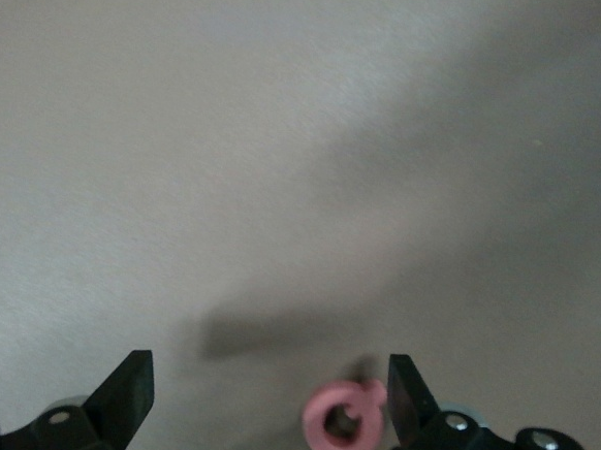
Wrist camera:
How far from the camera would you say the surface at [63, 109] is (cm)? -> I'd estimate 16.7 cm.
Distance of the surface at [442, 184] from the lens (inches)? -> It's 6.8 in away.
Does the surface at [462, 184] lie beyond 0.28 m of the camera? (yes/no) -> No.
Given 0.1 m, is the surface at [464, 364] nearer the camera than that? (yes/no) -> No.
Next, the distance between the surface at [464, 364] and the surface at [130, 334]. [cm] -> They're about 14.5 cm apart.
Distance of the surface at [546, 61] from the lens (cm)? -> The camera is 17.3 cm from the surface at [546, 61].
